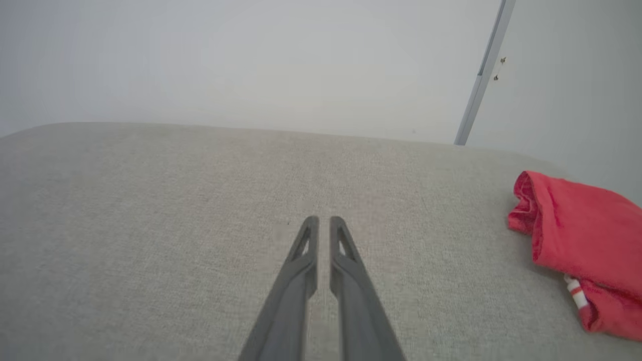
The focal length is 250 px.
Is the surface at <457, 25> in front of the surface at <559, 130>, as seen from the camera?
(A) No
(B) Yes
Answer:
B
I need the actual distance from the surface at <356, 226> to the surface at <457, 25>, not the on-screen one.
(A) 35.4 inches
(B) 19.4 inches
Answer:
B
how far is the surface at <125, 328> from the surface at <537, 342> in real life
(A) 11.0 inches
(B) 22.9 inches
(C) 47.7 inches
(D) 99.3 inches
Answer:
A
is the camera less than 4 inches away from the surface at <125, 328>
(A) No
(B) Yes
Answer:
A
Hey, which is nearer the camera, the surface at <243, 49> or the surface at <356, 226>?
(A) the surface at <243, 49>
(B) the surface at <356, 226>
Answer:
B
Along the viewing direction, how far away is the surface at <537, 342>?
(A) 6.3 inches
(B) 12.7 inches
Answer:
A
